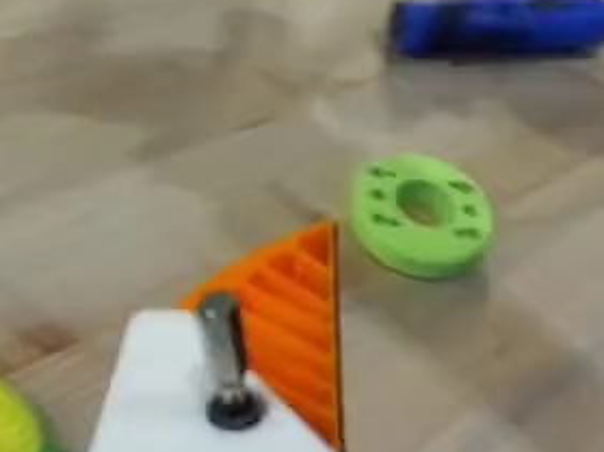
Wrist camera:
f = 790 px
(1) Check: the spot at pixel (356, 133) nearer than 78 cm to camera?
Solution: Yes.
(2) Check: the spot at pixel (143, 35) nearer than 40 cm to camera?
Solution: No.
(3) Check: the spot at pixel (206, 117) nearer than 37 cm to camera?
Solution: No.
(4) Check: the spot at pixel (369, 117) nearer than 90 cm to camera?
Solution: Yes.
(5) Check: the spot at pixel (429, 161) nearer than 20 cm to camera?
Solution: No.
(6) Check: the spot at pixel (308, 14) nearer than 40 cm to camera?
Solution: No.
